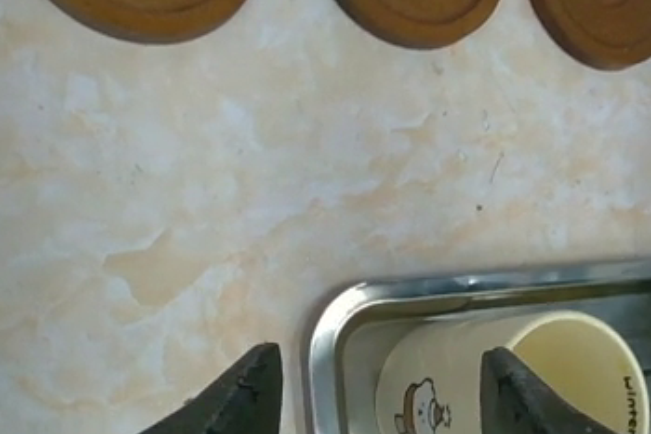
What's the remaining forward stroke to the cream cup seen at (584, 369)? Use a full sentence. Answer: The along-axis distance from the fingertips to the cream cup seen at (584, 369) works out to 3 in.
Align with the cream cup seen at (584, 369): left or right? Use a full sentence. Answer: Horizontally, the cream cup seen at (584, 369) is offset from the gripper to the right.
